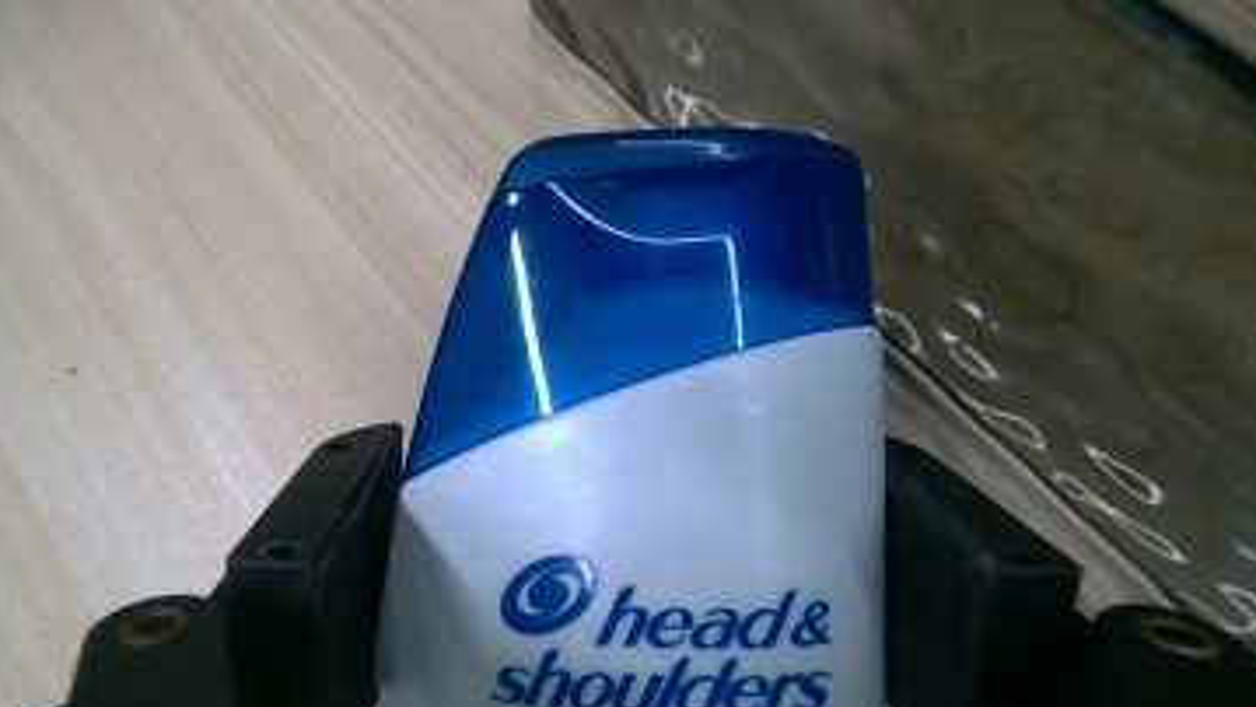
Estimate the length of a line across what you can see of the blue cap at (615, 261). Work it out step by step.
Real size ≈ 4.4 cm
Opposite edges: (448, 318), (863, 179)
Size in pixels = √((863 − 448)² + (318 − 179)²) = 438 px
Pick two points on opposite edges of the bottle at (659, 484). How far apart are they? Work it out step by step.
Real size ≈ 5.0 cm
Opposite edges: (404, 484), (879, 484)
Size in pixels = 879 − 404 = 475 px
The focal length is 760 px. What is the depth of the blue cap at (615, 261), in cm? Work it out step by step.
Distance = focal length × real size ÷ size in pixels = 760 × 4.4 ÷ 438 = 7.6 cm
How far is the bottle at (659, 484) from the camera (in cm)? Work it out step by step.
Distance = focal length × real size ÷ size in pixels = 760 × 5.0 ÷ 475 = 8.0 cm
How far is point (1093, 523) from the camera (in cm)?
12.0
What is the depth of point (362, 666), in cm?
8.1
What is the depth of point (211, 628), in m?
0.064
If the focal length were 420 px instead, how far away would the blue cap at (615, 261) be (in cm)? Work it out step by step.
Distance = focal length × real size ÷ size in pixels = 420 × 4.4 ÷ 438 = 4.2 cm
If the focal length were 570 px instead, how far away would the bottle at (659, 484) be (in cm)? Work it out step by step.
Distance = focal length × real size ÷ size in pixels = 570 × 5.0 ÷ 475 = 6.0 cm
